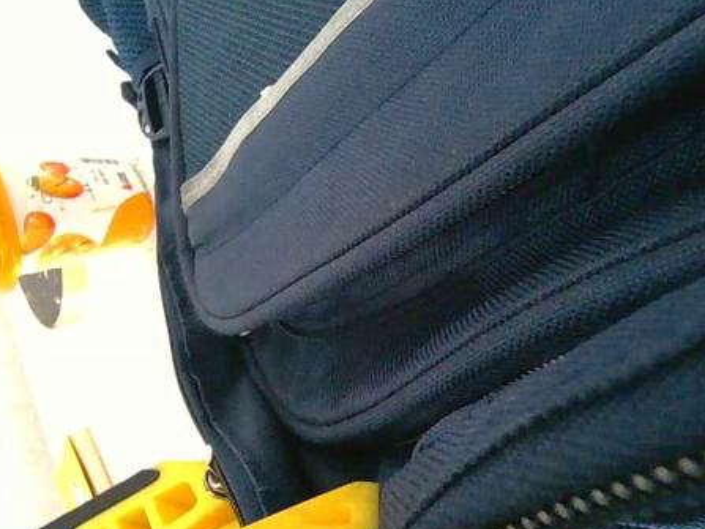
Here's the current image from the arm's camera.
what is distance of point (313, 318) to the camera
(Unit: cm) Round it.
Answer: 15
Is point (330, 63) located more distant from the camera compared to point (190, 501)?
Answer: no
What's the distance from my viewpoint to point (431, 340)? (Unit: cm) Round it.
Answer: 12
Find the depth of point (229, 226). (Unit: cm) Round it.
Answer: 17
